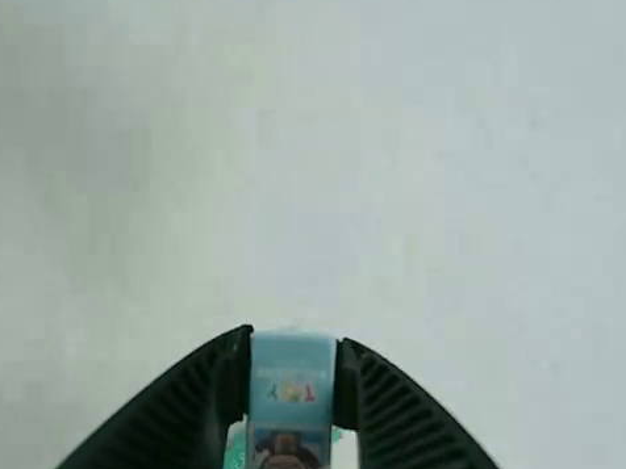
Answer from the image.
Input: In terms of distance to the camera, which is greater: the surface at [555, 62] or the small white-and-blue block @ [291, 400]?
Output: surface at [555, 62]
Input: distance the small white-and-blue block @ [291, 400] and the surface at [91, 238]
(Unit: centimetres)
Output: 11.6
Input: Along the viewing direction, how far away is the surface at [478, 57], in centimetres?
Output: 24.5
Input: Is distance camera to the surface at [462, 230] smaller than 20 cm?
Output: nope
